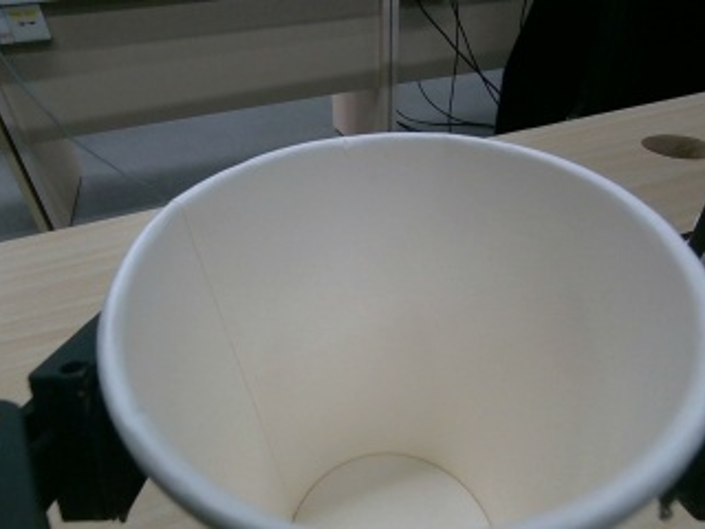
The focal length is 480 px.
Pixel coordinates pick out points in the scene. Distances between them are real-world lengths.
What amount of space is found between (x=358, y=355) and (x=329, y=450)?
3.8 cm

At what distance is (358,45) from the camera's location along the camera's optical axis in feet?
5.020

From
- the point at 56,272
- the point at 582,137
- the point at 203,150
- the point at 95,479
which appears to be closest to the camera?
the point at 95,479

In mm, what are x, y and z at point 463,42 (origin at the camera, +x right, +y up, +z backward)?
(384, 767, -1661)

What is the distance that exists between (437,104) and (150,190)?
49.84 inches

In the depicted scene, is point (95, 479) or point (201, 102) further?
point (201, 102)

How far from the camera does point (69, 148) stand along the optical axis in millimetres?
1673

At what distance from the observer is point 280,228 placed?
0.301ft

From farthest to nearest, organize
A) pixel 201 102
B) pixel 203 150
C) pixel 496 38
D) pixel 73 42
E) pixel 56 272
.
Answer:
pixel 203 150
pixel 496 38
pixel 201 102
pixel 73 42
pixel 56 272

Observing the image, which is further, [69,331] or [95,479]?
[69,331]

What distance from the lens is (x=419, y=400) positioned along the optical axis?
0.131m

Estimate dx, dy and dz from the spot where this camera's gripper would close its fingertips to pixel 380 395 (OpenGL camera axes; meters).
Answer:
(0.001, -0.029, -0.019)

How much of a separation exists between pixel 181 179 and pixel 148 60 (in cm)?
50.6

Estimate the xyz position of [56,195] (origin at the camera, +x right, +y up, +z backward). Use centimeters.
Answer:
(-92.7, 21.7, -146.5)

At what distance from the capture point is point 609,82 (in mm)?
1142

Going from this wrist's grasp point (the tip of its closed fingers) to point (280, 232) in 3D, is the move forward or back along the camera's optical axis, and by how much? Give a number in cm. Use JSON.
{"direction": "back", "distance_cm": 2.1}

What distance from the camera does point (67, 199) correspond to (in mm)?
1566

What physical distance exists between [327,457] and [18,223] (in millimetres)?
1868

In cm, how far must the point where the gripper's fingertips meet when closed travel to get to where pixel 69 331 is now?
17.8

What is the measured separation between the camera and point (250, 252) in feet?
0.293

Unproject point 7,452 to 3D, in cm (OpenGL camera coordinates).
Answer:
(-4.0, -2.2, -5.4)

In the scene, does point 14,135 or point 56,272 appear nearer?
point 56,272

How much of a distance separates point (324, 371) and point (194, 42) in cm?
146.1

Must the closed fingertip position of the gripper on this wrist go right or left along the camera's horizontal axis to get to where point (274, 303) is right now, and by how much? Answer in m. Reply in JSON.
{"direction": "left", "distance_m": 0.023}

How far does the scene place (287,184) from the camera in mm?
90

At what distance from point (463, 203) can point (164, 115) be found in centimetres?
151.7

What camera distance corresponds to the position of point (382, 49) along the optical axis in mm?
1568
